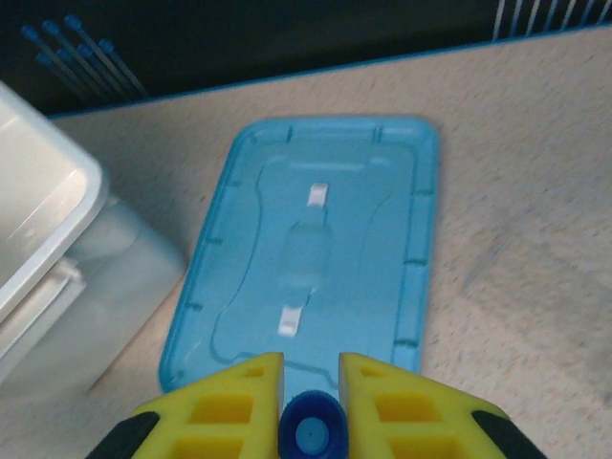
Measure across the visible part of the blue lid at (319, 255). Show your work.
Real span ≈ 25.0 cm
Opposite edges: (196, 247), (430, 264)
Span in pixels = √((430 - 196)² + (264 - 247)²) = 235 px
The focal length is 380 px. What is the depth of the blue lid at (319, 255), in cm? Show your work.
Depth = focal length × real span / span in pixels = 380 × 25.0 / 235 = 40.4 cm
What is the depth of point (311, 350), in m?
0.35
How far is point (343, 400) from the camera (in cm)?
8.2
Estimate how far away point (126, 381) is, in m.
0.39
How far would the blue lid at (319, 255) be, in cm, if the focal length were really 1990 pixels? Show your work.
Depth = focal length × real span / span in pixels = 1990 × 25.0 / 235 = 211.7 cm
